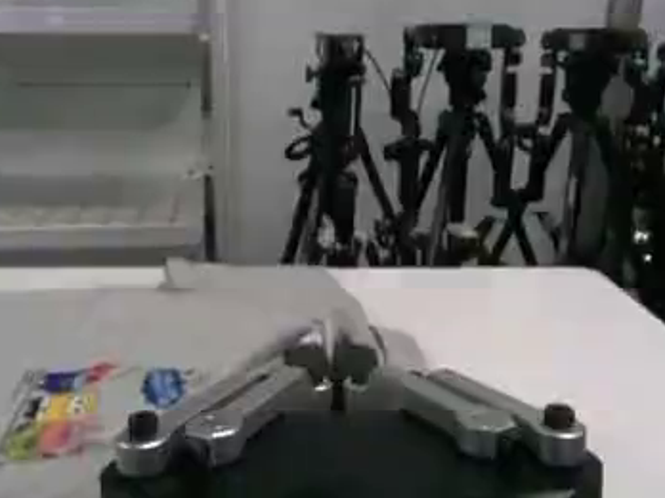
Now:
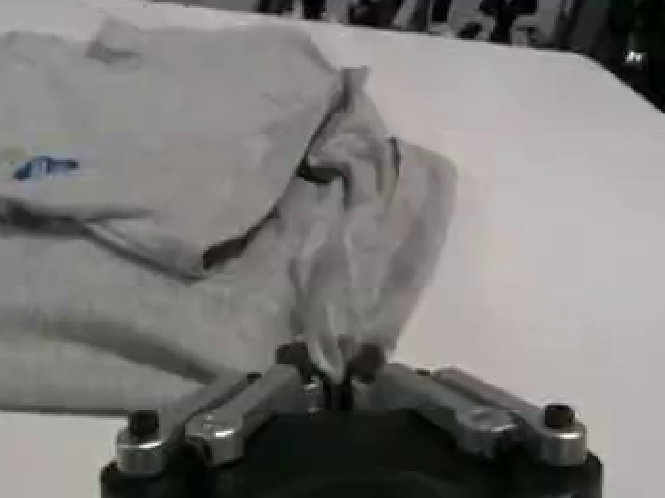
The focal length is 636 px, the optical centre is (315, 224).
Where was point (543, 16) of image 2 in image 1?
[550, 202]
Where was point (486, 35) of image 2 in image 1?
[500, 225]
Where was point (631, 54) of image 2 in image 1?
[638, 233]
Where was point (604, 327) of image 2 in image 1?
out of view
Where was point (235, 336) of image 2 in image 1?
out of view
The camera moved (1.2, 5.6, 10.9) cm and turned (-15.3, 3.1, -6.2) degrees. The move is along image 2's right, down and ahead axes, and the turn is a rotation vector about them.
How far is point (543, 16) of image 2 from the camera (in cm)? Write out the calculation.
Same point in image 1: (550, 202)
Lens distortion: small
With the camera's turn undone = (550, 202) rotated by (15.3, -3.1, 6.2) degrees = (530, 53)
Shift in y = 53 − 16 = 37 px
Pixels from centre = 53 − 224 = -171 px
Depth = (focal length × move down − pixels from centre × move ahead) ÷ shift = (636 × 5.6 − (-171) × 10.9) ÷ 37 = (3561.6 − (-1863.9)) ÷ 37 = 5425.5 ÷ 37 = 146.6 cm
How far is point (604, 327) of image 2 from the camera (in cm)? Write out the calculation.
Same point in image 1: out of view, so can't triangulate
Estimated depth ≈ 27.8 cm
